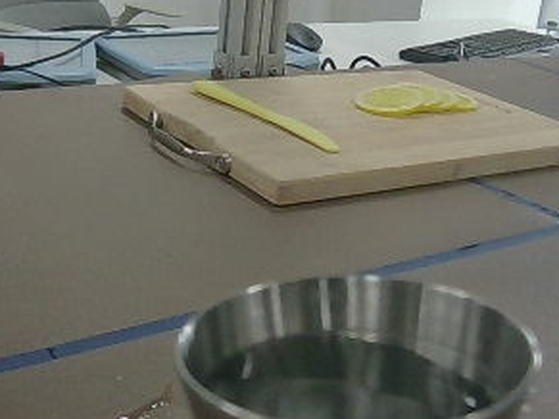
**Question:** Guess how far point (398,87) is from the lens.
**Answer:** 77.4 cm

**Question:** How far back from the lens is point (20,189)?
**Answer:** 55.5 cm

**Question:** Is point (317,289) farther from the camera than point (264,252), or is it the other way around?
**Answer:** Point (264,252)

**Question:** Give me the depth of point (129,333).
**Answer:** 40.9 cm

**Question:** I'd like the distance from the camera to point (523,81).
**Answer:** 99.4 cm

